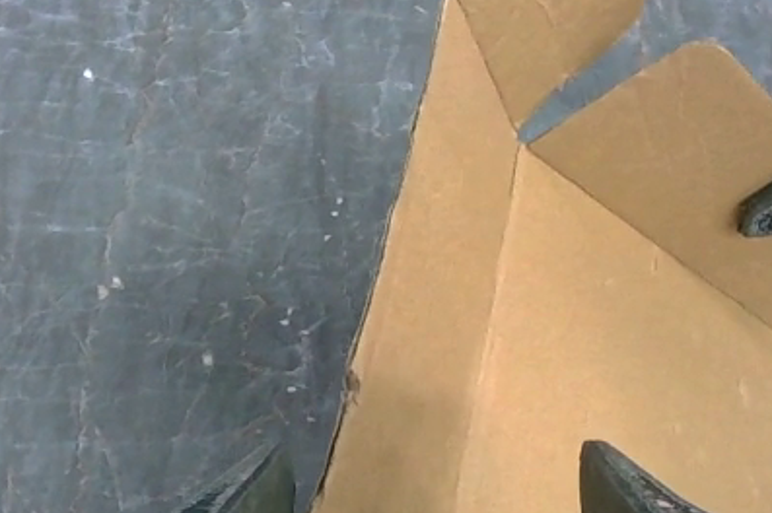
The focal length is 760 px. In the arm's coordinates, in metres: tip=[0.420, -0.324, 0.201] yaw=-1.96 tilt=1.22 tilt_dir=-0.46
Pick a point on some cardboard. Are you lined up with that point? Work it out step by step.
Cardboard: pixel (574, 294)
Going straight down, the gripper lands at: (407, 479)
Gap right in the image: about 0.057 m
Gap up in the image: about 0.064 m
Image right, in the arm's axes = (cos(yaw), sin(yaw)) = (cos(-1.96), sin(-1.96)) = (-0.379, -0.925)
Image up, in the arm's axes = (-sin(yaw), cos(yaw)) = (0.925, -0.379)
Move = gap right * image right + gap up * image up = 0.057 * (-0.379, -0.925) + 0.064 * (0.925, -0.379) = (0.038, -0.077) m
Target = tip + move = (0.420, -0.324) + (0.038, -0.077) = (0.458, -0.401) m
Length of the move = sqrt(0.038^2 + (-0.077)^2) = 0.086 m
Lined up (within 0.02 m)? 0.086 >= 0.02, so no
